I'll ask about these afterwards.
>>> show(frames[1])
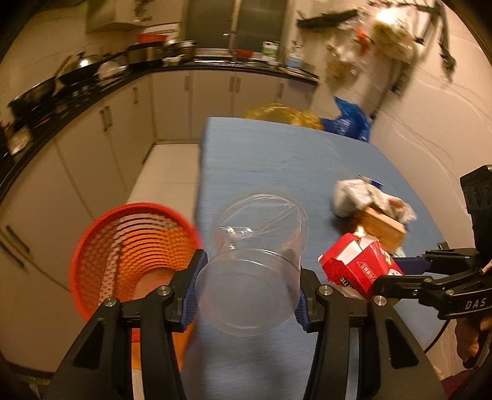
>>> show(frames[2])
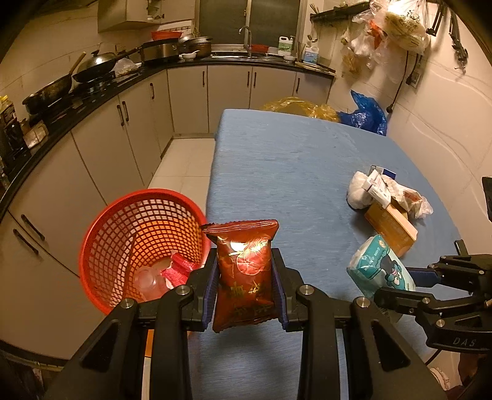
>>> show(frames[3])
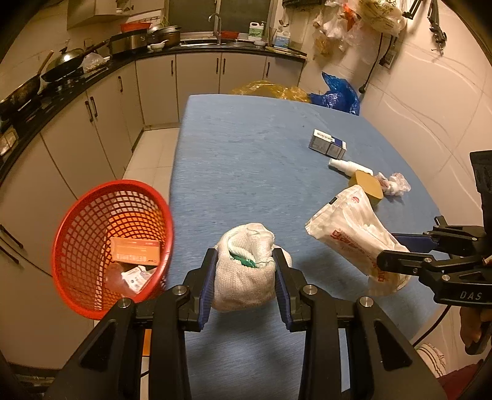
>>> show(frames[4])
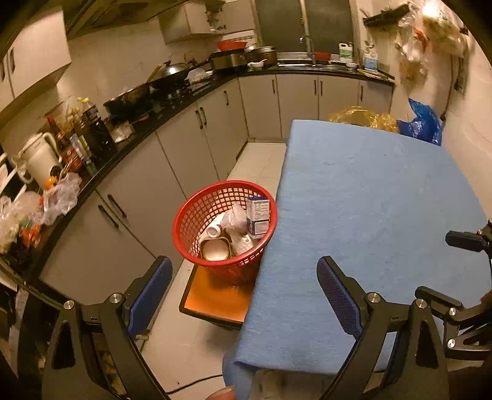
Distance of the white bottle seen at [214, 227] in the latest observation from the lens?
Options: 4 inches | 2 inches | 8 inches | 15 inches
15 inches

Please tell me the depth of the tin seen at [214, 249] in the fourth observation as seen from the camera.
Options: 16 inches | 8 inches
16 inches

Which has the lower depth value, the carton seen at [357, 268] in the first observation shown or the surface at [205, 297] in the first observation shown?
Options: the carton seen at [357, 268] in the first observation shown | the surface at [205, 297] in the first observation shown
the surface at [205, 297] in the first observation shown

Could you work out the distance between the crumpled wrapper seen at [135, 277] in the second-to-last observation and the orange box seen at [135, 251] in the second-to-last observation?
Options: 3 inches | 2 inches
2 inches

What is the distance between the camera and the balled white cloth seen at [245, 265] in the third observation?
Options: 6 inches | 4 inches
4 inches

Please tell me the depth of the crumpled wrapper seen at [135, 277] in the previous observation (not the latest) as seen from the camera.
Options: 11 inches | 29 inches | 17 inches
11 inches

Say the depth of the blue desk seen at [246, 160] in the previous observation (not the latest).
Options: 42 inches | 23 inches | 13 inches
13 inches

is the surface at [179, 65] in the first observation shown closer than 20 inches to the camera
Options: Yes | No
No

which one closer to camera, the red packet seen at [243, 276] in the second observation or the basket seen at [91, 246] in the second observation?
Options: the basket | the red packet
the red packet

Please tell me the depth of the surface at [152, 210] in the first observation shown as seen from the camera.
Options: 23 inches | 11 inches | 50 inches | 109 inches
11 inches

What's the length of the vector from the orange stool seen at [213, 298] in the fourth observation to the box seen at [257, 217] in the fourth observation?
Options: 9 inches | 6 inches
9 inches

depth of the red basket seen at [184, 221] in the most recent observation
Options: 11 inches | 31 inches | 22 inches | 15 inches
15 inches

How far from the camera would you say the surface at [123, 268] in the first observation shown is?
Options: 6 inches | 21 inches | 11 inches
11 inches

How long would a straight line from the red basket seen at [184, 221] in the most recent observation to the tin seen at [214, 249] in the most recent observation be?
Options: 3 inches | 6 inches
3 inches

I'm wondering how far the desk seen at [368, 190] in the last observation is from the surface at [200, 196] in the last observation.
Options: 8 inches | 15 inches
15 inches

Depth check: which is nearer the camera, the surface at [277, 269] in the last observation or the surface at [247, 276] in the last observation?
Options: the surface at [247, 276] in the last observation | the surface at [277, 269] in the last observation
the surface at [277, 269] in the last observation

